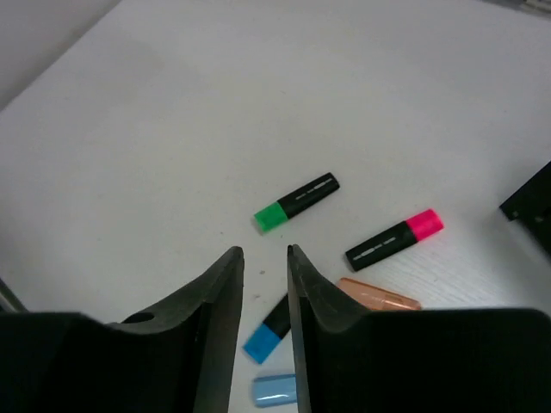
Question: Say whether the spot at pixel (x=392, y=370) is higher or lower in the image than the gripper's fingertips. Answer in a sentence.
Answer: In the image, the spot at pixel (x=392, y=370) appears lower than the gripper's fingertips.

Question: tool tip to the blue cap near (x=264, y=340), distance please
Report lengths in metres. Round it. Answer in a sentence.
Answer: The distance from the fingertips to the blue cap near (x=264, y=340) is 0.22 meters.

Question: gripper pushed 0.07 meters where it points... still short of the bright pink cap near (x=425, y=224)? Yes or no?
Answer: Yes.

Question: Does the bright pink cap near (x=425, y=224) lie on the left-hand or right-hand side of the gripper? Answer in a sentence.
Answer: Compared with the jaws, the bright pink cap near (x=425, y=224) is off to the right.

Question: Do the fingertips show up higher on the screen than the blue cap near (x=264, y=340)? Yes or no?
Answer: Yes.

